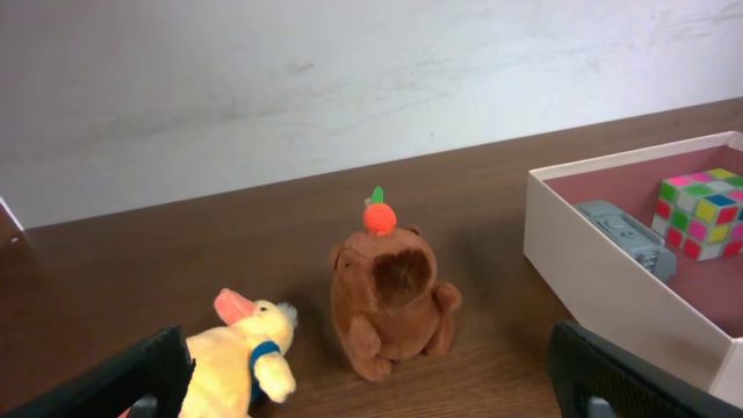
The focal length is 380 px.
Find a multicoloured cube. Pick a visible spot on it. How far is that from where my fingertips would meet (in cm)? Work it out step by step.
Where the fingertips would meet: at (368, 343), depth ≈ 9.5 cm
Multicoloured cube: at (698, 220), depth ≈ 31.7 cm
Ahead = object depth - fingertip depth = 31.7 - 9.5 = 22.2 cm
Right of the fingertips ≈ 27.8 cm
Down from the fingertips ≈ -2.6 cm
Straight-line distance = sqrt(ahead^2 + right^2 + down^2) = sqrt(22.2^2 + 27.8^2 + (-2.6)^2) = 35.7 cm
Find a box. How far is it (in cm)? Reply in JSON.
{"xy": [675, 323], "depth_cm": 19.4}
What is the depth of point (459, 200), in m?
0.487
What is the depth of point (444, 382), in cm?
27.0
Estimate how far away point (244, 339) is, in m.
0.271
